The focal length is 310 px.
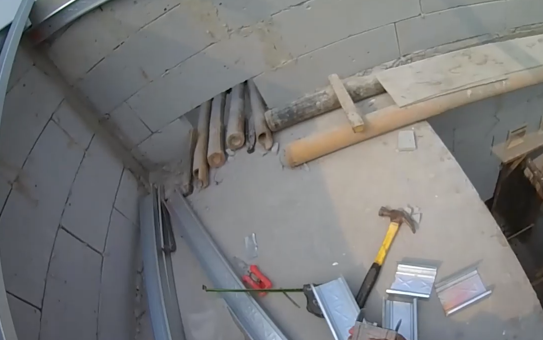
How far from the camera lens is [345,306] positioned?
2.007ft

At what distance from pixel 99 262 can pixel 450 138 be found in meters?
1.741

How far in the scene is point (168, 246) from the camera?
101.8 cm

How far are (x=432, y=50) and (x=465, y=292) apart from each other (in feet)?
3.295

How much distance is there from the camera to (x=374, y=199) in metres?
0.778

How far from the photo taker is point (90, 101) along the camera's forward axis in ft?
3.439

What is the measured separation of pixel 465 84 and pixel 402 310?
0.717 m

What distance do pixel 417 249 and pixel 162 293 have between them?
73.9 cm

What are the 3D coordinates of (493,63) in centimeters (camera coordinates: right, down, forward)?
(75.3, -41.7, 83.4)

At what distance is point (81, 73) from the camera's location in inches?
37.29

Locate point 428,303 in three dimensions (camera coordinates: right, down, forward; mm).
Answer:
(334, 287, 556)

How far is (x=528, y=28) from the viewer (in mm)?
1019

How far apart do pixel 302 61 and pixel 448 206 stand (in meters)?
0.744

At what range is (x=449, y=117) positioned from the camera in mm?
1399

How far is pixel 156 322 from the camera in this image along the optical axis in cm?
78.3

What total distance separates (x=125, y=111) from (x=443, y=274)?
3.990 feet

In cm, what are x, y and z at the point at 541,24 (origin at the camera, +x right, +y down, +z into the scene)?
(133.0, -85.6, 100.9)

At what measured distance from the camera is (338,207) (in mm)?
813
